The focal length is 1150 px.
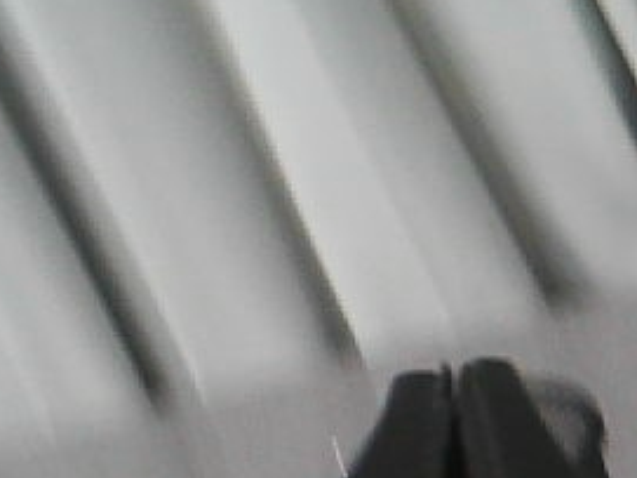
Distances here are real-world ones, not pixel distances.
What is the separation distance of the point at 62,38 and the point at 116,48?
0.109ft

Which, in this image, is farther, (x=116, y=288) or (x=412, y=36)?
(x=116, y=288)

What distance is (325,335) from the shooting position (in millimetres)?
798

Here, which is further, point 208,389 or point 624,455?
point 208,389

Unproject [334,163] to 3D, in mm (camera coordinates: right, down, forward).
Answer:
(10, -48, 733)

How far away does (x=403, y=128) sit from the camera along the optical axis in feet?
2.343

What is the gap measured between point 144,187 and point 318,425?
0.649ft

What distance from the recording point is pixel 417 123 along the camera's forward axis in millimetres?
715

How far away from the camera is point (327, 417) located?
2.307 feet

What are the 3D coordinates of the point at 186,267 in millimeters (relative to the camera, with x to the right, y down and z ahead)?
(-87, 18, 789)

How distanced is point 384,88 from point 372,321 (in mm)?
161

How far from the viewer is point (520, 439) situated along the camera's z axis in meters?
0.096

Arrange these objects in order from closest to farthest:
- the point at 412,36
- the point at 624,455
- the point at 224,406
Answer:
the point at 624,455, the point at 412,36, the point at 224,406

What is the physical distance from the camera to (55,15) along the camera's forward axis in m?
0.746

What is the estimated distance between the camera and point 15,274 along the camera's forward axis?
0.807m

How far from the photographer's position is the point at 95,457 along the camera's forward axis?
0.785 meters

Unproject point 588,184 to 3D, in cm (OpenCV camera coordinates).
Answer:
(17.5, -3.4, 73.5)

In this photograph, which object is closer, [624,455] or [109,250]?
[624,455]

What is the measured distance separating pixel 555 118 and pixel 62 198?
13.43 inches

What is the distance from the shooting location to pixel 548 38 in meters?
0.704

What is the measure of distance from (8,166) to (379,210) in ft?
0.827

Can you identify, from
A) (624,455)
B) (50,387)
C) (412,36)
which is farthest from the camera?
(50,387)

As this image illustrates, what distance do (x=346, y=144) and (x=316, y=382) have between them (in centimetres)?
15.8
